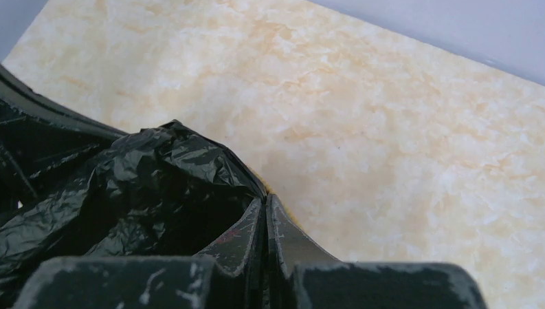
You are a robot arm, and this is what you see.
### how far away is the spot at pixel <352, 90> from the camera in this shot
512mm.

### how far away is the spot at pixel <410, 270> from the camera in this shot
32mm.

### how far away is the spot at pixel <57, 225> from the camera in this shot
160mm.

### how far away is the spot at pixel <451, 38> from the camera in this shot
504mm.

### how far away is the spot at pixel <205, 31> from the camera in this shot
557mm.

